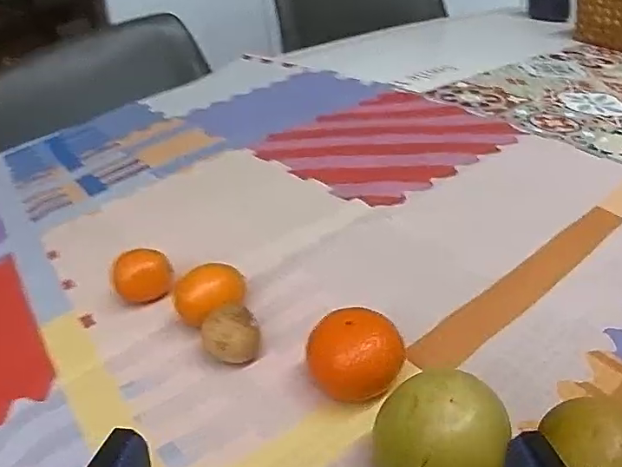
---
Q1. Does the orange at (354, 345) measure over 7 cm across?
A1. No

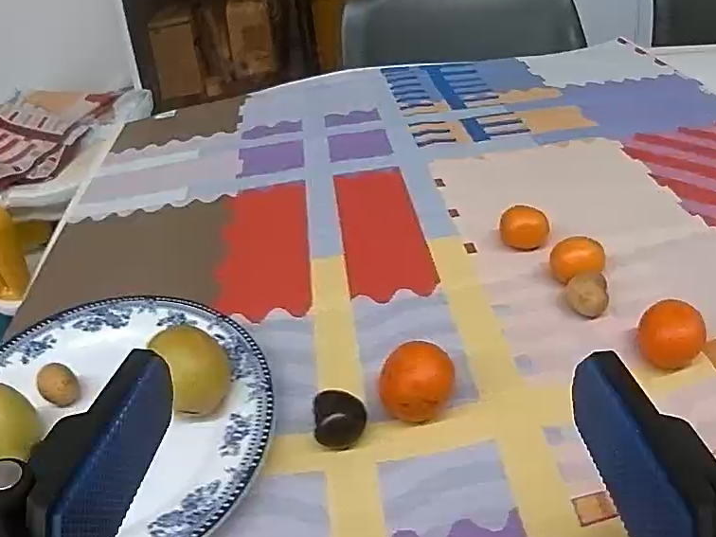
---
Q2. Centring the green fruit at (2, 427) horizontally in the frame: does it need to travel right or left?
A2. right

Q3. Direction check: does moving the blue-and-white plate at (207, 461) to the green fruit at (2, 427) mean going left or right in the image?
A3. left

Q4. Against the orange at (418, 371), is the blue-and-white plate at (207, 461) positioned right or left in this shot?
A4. left

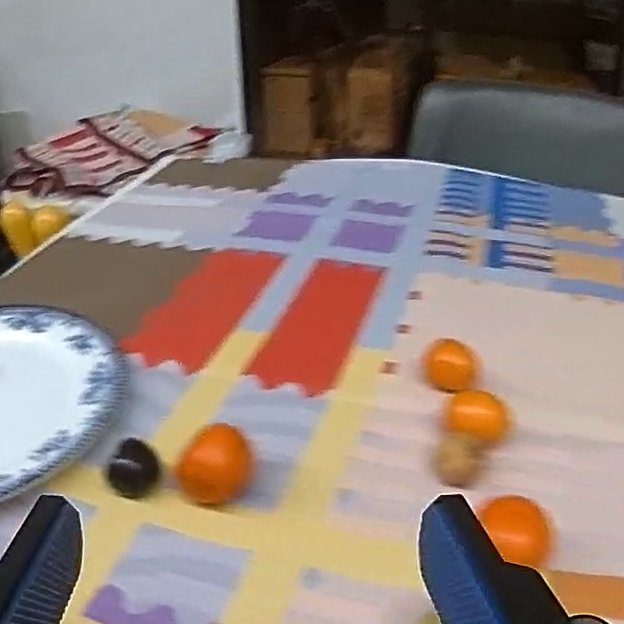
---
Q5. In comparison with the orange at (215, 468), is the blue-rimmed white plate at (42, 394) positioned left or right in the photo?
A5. left

